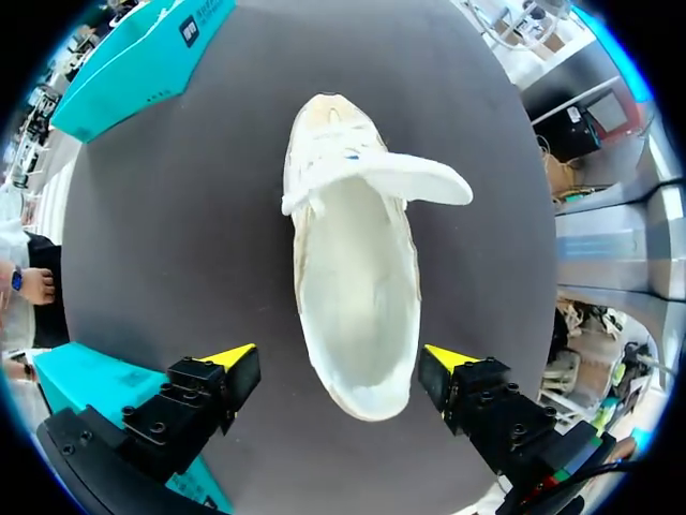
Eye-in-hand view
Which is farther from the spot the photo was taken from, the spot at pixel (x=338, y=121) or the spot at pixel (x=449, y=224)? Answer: spot at pixel (x=449, y=224)
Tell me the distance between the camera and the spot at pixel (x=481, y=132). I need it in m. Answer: 0.259
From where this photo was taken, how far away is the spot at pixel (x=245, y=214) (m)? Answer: 0.225
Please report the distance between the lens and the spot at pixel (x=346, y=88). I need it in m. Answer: 0.237
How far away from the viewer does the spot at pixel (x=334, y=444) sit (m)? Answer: 0.234
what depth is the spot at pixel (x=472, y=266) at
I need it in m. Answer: 0.253
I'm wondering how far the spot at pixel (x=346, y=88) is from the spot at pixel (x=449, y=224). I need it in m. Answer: 0.224
